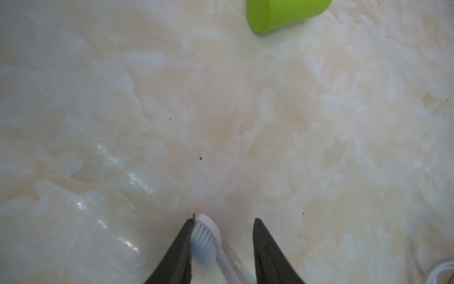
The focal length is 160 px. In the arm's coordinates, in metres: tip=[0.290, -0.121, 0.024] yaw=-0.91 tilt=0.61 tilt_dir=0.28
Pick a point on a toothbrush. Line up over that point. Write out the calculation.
Toothbrush: at (205, 236)
Spot straight below the gripper: (220, 221)
Gap right in the picture ≈ -0.012 m
Gap up in the picture ≈ -0.004 m
Picture right, in the arm's axes = (cos(yaw), sin(yaw)) = (cos(-0.91), sin(-0.91)) = (0.614, -0.790)
Picture up, in the arm's axes = (-sin(yaw), cos(yaw)) = (0.790, 0.614)
Move = gap right × picture right + gap up × picture up = -0.012 × (0.614, -0.790) + (-0.004) × (0.790, 0.614) = (-0.011, 0.007) m
Target = tip + move = (0.290, -0.121) + (-0.011, 0.007) = (0.279, -0.114) m
Distance to move = √((-0.011)² + 0.007²) = 0.013 m
Lined up to begin with (within 0.02 m)? 0.013 < 0.02, so yes
